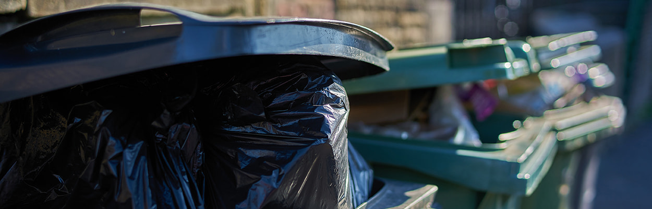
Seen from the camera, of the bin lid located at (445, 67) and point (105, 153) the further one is the bin lid located at (445, 67).
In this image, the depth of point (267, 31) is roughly 0.78 m.
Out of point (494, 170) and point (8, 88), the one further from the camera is point (494, 170).
